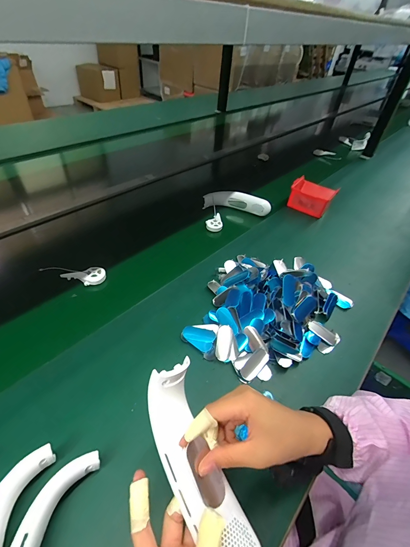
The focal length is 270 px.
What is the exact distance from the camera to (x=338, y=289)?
0.594 m

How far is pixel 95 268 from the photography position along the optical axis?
0.581 meters

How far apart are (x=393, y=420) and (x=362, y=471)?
0.070 metres

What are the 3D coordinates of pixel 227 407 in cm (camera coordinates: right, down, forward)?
(2.2, 13.0, 26.1)

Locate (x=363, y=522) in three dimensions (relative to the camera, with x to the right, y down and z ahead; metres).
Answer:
(0.145, 0.227, 0.246)

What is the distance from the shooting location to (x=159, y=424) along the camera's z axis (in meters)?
0.265

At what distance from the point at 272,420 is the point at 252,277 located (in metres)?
0.319

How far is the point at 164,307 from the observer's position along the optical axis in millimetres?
533

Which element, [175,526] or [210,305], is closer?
[175,526]

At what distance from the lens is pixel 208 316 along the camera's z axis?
499mm

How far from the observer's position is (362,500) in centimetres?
26.9

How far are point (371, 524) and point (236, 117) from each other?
2.661 meters

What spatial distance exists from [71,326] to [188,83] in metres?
2.604

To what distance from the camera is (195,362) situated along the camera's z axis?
17.75 inches

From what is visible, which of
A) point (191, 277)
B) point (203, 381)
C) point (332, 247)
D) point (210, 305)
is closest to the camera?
point (203, 381)

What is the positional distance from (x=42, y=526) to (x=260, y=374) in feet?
1.047

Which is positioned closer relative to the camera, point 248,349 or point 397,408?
point 397,408

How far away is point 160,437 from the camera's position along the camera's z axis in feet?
0.868

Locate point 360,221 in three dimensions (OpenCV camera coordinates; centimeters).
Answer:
(48.1, -16.0, 83.2)

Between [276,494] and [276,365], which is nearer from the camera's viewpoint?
[276,494]

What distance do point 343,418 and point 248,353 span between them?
0.576 ft

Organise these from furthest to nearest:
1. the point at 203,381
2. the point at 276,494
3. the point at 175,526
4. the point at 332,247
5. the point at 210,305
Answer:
the point at 332,247 > the point at 210,305 > the point at 203,381 > the point at 276,494 > the point at 175,526

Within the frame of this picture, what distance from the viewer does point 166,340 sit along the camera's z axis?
0.472 metres
